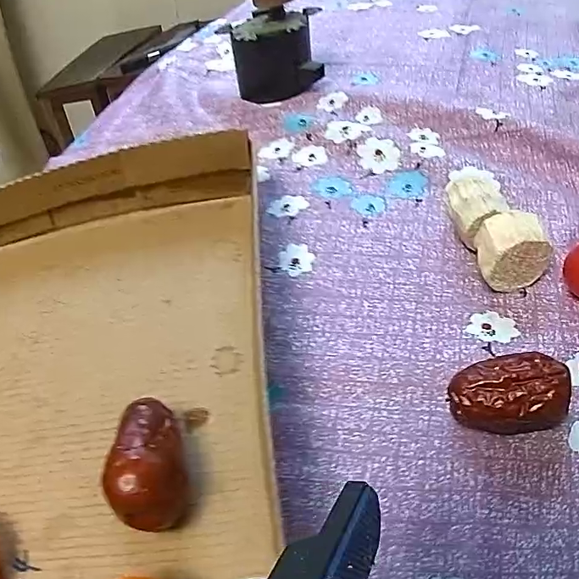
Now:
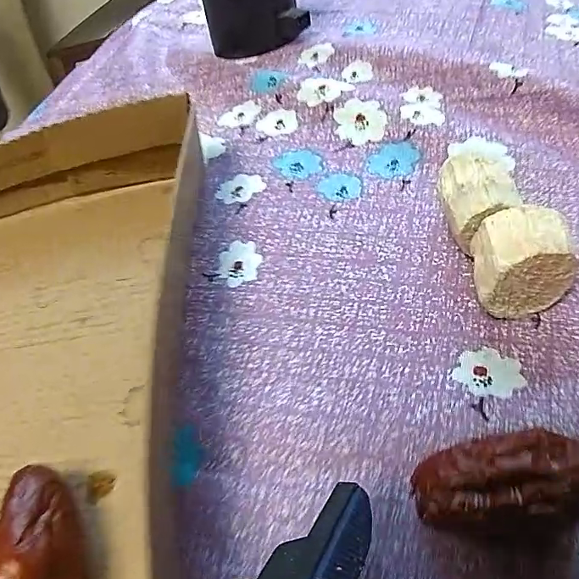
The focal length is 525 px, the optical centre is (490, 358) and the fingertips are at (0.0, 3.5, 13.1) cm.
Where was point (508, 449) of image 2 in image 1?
[514, 360]
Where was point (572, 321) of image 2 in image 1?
[549, 293]
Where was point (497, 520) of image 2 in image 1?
[508, 415]
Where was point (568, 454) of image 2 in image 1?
[555, 365]
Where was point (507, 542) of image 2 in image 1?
[515, 433]
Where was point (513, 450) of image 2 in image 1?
[518, 361]
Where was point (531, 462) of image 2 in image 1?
[531, 368]
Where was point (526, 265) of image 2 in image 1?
[516, 250]
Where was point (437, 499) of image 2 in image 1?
[468, 395]
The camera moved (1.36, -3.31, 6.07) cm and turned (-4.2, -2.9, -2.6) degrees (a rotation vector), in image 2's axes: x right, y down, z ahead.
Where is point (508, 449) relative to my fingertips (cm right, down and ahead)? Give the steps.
In image 1: (514, 360)
Lens distortion: small
With the camera's turn undone = (514, 360) rotated by (4.2, 2.9, 2.6) degrees = (542, 323)
Parallax in y = 323 - 449 = -126 px
Pixels from centre = 323 - 358 = -35 px
Depth = (focal length * move down - pixels from centre * move ahead) / parallax = (525 * (-3.31) - (-35) * 6.07) / (-126) = (-1737.75 - (-212.45)) / (-126) = -1525.3 / (-126) = 12.1 cm
Right of the camera = (x - centre x) * depth / focal length = (508 - 490) * 12.1 / 525 = 0.4 cm
Down from the camera = (y - centre y) * depth / focal length = (449 - 358) * 12.1 / 525 = 2.1 cm
From the fingertips = (right, down, depth) - fingertips = (0.4, 2.1, 12.1) - (0.0, 3.5, 13.1) = (0.4, -1.4, -1.0) cm
Would closing now pinch that exact spot? maybe
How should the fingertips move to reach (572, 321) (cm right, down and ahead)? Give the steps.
In image 1: (549, 293)
Lens distortion: small
With the camera's turn undone = (549, 293) rotated by (4.2, 2.9, 2.6) degrees = (581, 256)
Parallax in y = 256 - 321 = -65 px
Pixels from centre = 256 - 358 = -102 px
Depth = (focal length * move down - pixels from centre * move ahead) / parallax = (525 * (-3.31) - (-102) * 6.07) / (-65) = (-1737.75 - (-619.14)) / (-65) = -1118.61 / (-65) = 17.2 cm
Right of the camera = (x - centre x) * depth / focal length = (572 - 490) * 17.2 / 525 = 2.7 cm
Down from the camera = (y - centre y) * depth / focal length = (321 - 358) * 17.2 / 525 = -1.2 cm
From the fingertips = (right, down, depth) - fingertips = (2.7, -1.2, 17.2) - (0.0, 3.5, 13.1) = (2.7, -4.7, 4.1) cm
Would closing now pinch that exact spot? no
